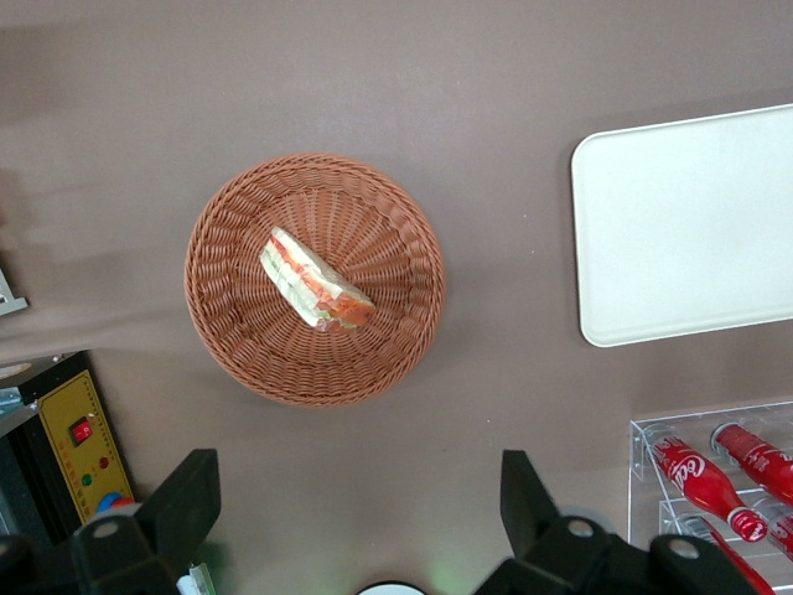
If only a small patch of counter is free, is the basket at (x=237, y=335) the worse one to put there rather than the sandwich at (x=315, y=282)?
Yes.
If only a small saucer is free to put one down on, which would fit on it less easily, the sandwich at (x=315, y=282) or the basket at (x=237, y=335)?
The basket.
